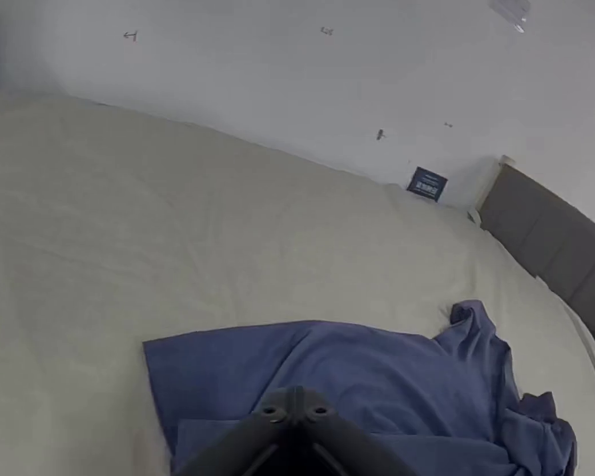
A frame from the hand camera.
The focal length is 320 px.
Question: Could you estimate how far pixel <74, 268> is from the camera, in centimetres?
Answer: 33.9 cm or so.

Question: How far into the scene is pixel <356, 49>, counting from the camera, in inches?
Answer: It's 40.7 in away.

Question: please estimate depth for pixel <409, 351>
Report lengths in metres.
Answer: Roughly 0.447 m from the viewpoint.

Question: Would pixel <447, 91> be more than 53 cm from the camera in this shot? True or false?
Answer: true

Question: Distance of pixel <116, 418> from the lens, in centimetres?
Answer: Close to 22.9 cm.

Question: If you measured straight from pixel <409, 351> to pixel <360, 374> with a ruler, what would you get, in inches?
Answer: Just about 4.3 in.

